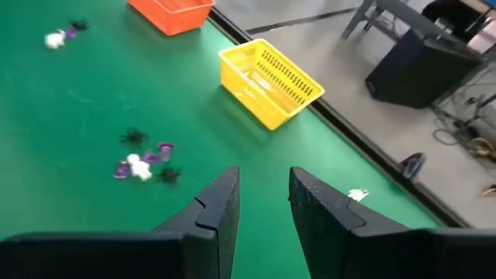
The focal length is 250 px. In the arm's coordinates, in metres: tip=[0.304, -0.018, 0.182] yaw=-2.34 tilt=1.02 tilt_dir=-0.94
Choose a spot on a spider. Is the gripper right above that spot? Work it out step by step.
Spider: at (135, 138)
Spot straight below the gripper: (204, 263)
Offset right in the image ≈ -0.104 m
Offset up in the image ≈ 0.140 m
Image right, in the arm's axes = (cos(yaw), sin(yaw)) = (cos(-2.34), sin(-2.34)) = (-0.696, -0.718)
Image up, in the arm's axes = (-sin(yaw), cos(yaw)) = (0.718, -0.696)
Move = offset right · image right + offset up · image up = -0.104 · (-0.696, -0.718) + 0.140 · (0.718, -0.696) = (0.173, -0.023) m
Target = tip + move = (0.304, -0.018) + (0.173, -0.023) = (0.477, -0.041) m
Length of the move = √(0.173² + (-0.023)²) = 0.175 m
Lined up (within 0.02 m)? 0.175 ≥ 0.02, so no
